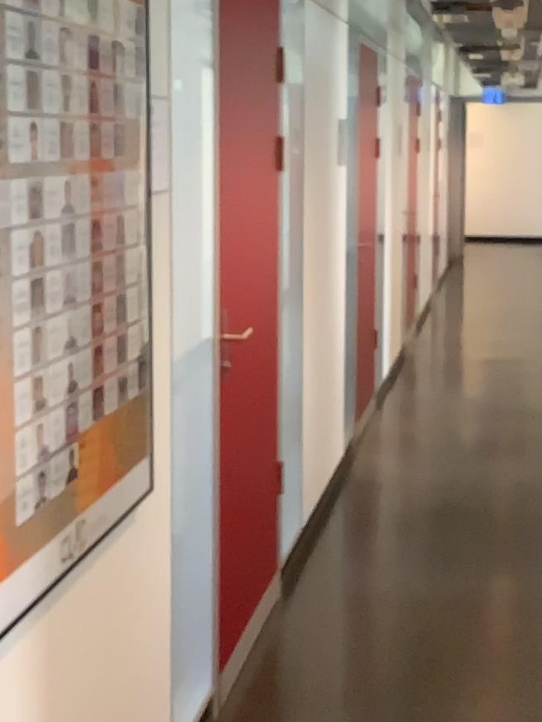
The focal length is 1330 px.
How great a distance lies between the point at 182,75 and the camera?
124 inches

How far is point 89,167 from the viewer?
95.3 inches

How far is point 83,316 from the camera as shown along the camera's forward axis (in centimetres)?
242

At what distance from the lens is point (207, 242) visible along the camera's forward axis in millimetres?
3600

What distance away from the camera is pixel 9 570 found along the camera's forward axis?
2173 millimetres

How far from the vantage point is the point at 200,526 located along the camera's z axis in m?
3.54

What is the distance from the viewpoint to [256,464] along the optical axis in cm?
439
